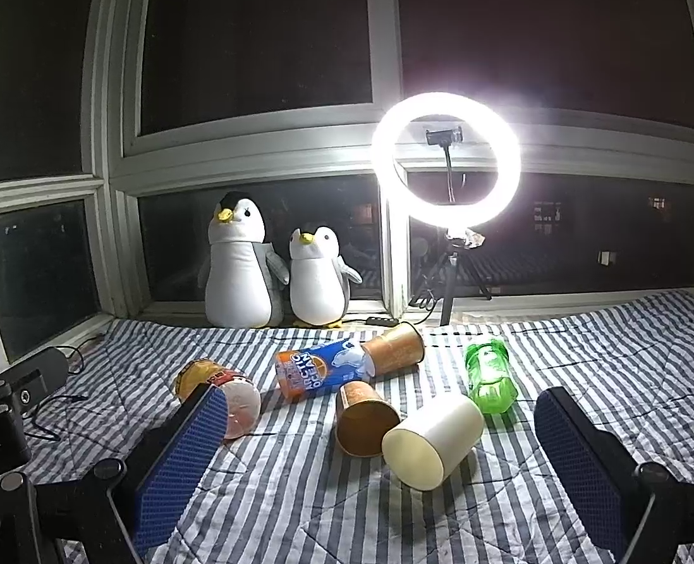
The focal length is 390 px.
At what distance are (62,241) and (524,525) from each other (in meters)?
1.066

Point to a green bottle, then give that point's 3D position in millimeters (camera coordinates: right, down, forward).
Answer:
(490, 375), at (181, 120, 465)

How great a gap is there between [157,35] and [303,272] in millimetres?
758

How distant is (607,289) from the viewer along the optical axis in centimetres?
84.1

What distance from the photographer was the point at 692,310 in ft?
1.875

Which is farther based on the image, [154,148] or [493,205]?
[154,148]

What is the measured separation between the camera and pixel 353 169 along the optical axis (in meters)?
0.809

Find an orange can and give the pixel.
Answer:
(239, 408)

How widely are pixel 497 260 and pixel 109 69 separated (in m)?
1.133

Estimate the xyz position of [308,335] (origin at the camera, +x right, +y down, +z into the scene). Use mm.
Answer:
(-75, 104, 757)

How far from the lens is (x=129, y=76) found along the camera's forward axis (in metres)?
0.806

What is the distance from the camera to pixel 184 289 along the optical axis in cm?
100.7

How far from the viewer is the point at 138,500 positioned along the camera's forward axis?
6.6 cm

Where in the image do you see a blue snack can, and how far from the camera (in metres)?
[322, 367], 0.548 metres

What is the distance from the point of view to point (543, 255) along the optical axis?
846 mm

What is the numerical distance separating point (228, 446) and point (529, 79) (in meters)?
0.910

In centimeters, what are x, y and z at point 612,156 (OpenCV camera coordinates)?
(60.5, -29.0, 70.9)

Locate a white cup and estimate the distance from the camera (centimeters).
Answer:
(433,438), 34.1 centimeters

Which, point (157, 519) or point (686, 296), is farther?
point (686, 296)

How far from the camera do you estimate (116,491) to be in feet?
0.217

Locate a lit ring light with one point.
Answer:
[445,160]
